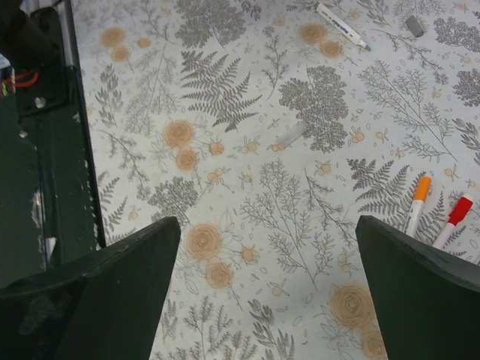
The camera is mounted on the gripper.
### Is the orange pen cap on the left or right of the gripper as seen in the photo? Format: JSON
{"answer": "right"}

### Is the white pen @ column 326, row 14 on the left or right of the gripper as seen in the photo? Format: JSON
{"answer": "right"}

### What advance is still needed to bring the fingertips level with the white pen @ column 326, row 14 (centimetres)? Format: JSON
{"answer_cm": 40.4}

